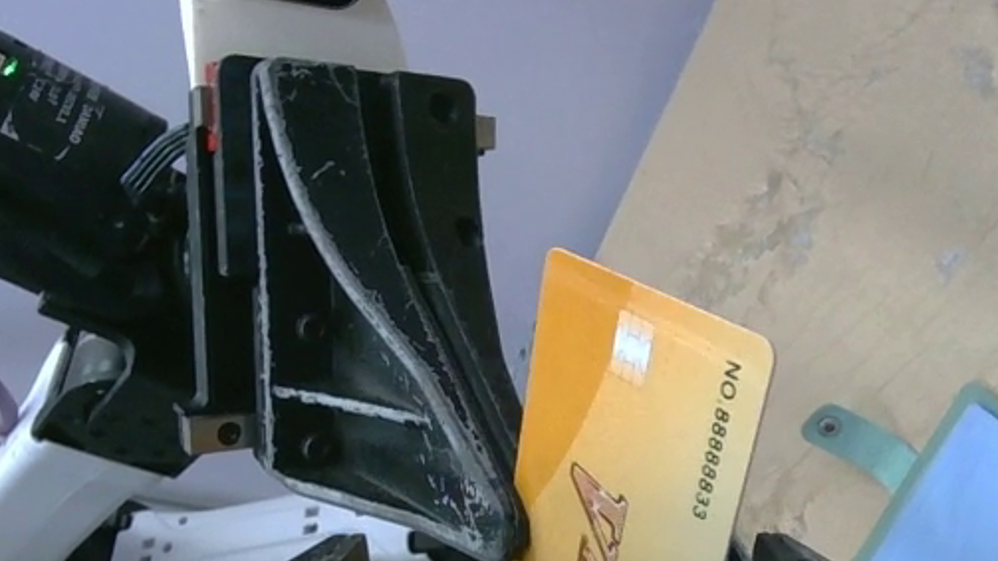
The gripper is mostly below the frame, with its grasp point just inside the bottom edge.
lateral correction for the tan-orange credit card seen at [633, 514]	Right
